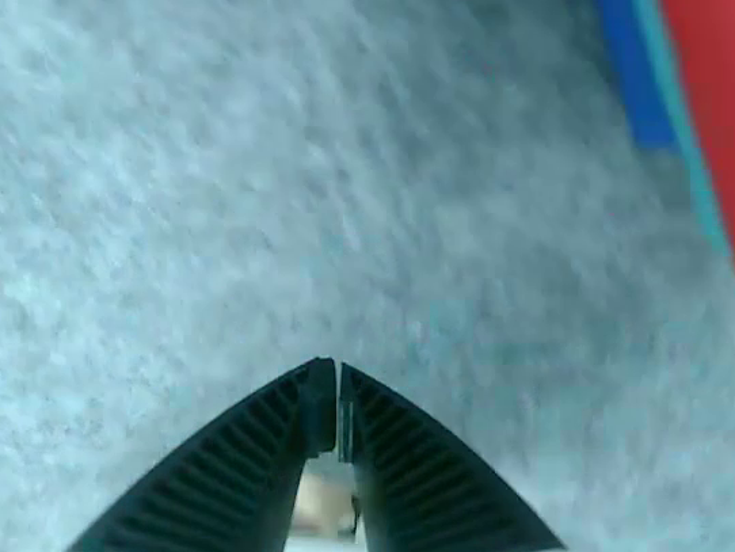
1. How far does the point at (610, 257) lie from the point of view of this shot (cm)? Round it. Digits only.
15
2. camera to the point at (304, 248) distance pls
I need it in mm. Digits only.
159
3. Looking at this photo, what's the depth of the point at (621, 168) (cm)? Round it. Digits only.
14
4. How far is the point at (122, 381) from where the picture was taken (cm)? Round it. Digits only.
19
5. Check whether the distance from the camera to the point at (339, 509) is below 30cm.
Yes
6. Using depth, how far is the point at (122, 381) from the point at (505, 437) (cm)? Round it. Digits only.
12
